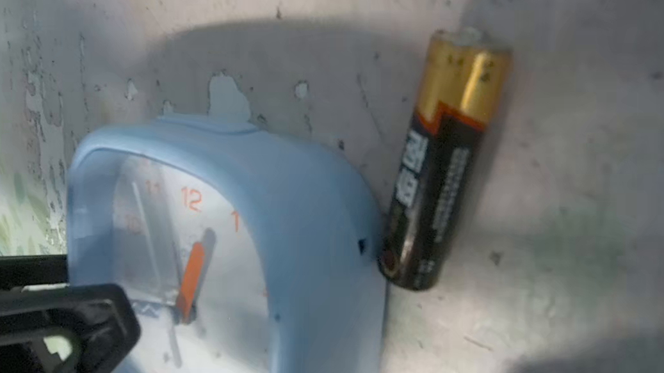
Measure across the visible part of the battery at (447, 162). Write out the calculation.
Physical span ≈ 1.3 cm
Edge pixels: (403, 151), (472, 169)
Span in pixels = √((472 - 403)² + (169 - 151)²) = 71 px
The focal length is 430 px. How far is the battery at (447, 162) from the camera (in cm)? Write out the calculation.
Depth = focal length × physical span / span in pixels = 430 × 1.3 / 71 = 7.9 cm
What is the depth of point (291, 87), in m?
0.115
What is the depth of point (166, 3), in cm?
13.9
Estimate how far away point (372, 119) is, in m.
0.102
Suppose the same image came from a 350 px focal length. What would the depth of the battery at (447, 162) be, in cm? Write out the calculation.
Depth = focal length × physical span / span in pixels = 350 × 1.3 / 71 = 6.4 cm
